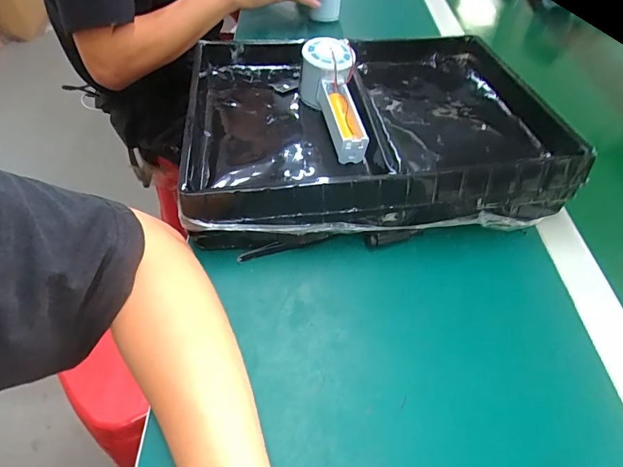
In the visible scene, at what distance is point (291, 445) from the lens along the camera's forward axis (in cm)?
27.8

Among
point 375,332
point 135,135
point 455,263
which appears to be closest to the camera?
point 375,332

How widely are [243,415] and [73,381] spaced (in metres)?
0.452

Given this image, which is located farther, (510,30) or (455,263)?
(510,30)

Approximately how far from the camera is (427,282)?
0.380 metres

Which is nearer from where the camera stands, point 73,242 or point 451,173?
point 73,242

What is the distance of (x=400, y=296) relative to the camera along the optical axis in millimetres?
373

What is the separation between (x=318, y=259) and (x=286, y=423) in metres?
0.145

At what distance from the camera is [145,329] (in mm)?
261

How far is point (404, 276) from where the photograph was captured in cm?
38.1

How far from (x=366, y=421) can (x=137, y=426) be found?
404mm

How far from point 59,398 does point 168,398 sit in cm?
95.1

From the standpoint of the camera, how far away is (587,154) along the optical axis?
362 mm

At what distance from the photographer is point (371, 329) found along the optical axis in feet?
1.143

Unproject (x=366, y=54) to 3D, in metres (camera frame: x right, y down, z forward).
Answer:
(0.073, -0.239, 0.536)

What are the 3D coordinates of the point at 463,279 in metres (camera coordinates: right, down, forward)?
(0.144, 0.044, 0.381)

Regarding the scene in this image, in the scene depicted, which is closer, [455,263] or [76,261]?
[76,261]

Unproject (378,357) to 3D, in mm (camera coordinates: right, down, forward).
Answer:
(55, 103, 335)

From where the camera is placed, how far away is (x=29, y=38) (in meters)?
2.245

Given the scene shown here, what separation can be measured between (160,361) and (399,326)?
203mm

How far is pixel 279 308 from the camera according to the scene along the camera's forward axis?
1.133 ft

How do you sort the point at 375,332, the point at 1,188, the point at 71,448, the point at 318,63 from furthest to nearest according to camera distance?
the point at 71,448, the point at 318,63, the point at 375,332, the point at 1,188

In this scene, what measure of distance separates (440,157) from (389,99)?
0.413ft
